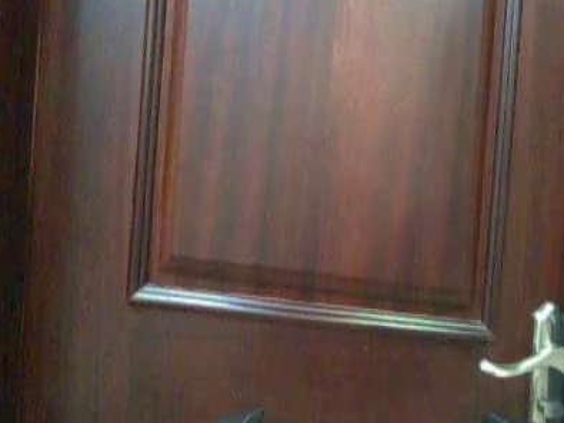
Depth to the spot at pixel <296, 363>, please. ~556 mm.
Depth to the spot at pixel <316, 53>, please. ~581 mm.
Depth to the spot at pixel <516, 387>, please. ~534 mm.
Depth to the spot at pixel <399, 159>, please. ~567 mm.
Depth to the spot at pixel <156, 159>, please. ~584 mm.
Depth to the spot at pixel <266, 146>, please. ~579 mm.
